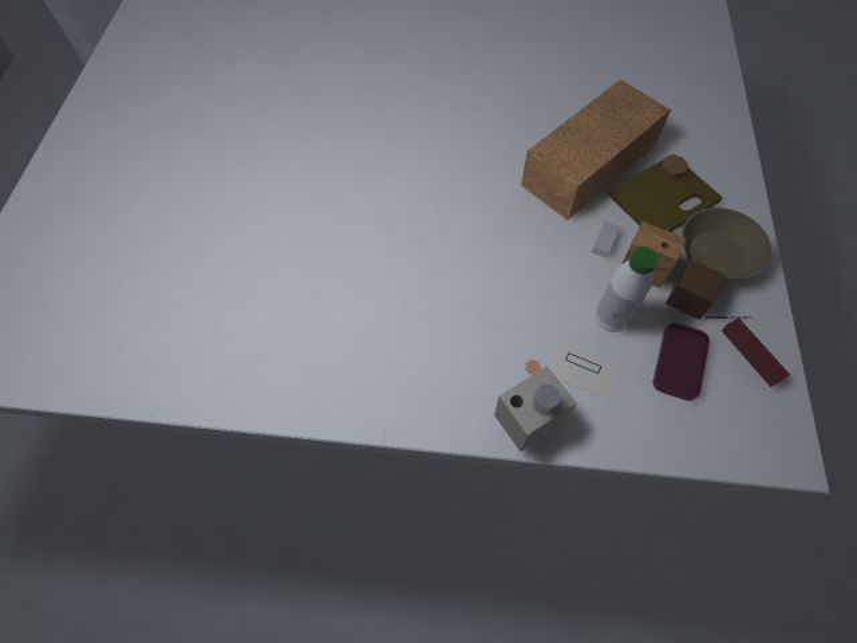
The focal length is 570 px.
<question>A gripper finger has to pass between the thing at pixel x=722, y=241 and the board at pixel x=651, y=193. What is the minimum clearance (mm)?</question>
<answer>About 18 mm</answer>
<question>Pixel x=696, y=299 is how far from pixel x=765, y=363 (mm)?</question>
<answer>About 115 mm</answer>
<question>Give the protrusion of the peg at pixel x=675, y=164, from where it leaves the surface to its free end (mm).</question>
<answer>About 13 mm</answer>
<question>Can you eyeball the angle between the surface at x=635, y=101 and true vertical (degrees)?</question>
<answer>About 90 deg</answer>
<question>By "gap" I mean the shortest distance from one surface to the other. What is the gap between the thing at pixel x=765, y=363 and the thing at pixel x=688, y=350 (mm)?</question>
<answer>About 27 mm</answer>
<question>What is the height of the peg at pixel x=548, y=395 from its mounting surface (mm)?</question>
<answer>About 25 mm</answer>
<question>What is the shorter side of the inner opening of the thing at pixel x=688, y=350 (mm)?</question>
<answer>About 51 mm</answer>
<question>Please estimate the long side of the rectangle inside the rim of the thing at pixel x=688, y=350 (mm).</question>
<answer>About 95 mm</answer>
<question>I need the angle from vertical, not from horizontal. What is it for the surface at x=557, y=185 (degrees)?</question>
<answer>About 0 deg</answer>
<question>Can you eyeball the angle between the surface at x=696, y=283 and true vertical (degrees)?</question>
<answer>About 90 deg</answer>
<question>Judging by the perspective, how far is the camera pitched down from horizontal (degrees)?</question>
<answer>About 62 deg</answer>
